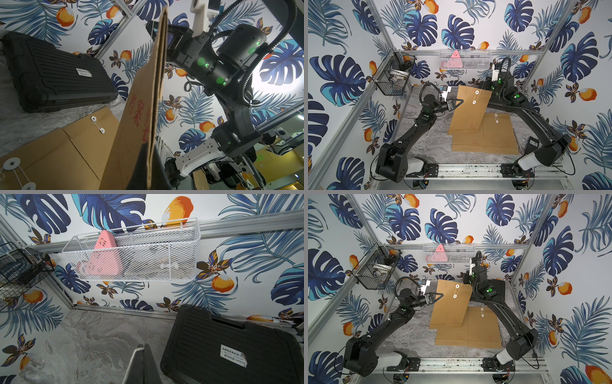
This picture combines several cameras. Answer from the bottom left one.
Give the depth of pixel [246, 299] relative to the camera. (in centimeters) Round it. Approx. 48 centimeters.
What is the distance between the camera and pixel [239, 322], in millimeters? Approx. 463 millimeters.
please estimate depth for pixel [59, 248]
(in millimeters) Approx. 444 millimeters.
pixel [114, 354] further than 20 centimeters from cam Yes.
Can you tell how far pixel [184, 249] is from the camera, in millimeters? Approx. 250 millimeters.
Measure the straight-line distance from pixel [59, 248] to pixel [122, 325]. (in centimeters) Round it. Approx. 44 centimeters.
